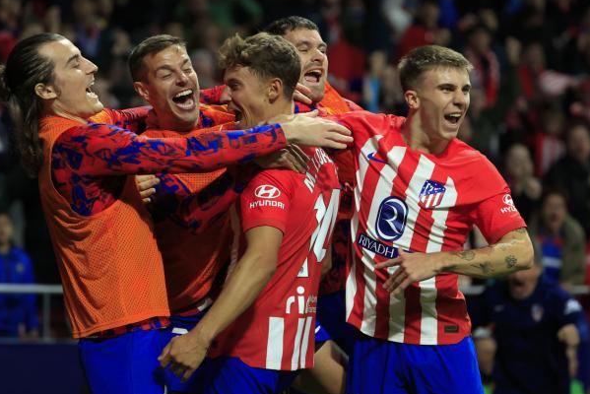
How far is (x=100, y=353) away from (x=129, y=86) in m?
12.7

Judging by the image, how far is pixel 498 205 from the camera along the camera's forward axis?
10528 mm

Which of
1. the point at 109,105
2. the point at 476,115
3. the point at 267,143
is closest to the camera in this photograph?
the point at 267,143

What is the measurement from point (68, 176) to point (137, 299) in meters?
0.64

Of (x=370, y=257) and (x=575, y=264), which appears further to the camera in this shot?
(x=575, y=264)

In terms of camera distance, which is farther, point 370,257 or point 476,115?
point 476,115

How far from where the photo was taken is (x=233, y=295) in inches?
365

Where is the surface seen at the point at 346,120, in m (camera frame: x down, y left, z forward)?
(-0.38, -0.26, 10.94)

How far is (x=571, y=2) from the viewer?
104 feet

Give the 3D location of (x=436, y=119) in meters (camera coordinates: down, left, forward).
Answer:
(-0.38, -0.69, 10.65)

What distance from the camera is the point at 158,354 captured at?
996 centimetres

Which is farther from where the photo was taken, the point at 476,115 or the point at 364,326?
the point at 476,115

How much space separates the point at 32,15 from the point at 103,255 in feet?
47.3

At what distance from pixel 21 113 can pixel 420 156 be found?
1.99 meters

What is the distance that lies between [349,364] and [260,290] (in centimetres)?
172

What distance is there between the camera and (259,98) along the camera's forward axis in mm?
10131

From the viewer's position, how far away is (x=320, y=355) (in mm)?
11753

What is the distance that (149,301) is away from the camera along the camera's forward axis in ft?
32.5

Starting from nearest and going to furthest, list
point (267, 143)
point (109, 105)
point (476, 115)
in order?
point (267, 143) → point (109, 105) → point (476, 115)

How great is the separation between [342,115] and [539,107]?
16777 millimetres

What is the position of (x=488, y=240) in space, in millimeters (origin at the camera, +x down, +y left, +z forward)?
(213, -937, 10622)

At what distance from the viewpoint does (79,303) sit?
9895 millimetres

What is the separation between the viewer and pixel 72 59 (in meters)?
10.2
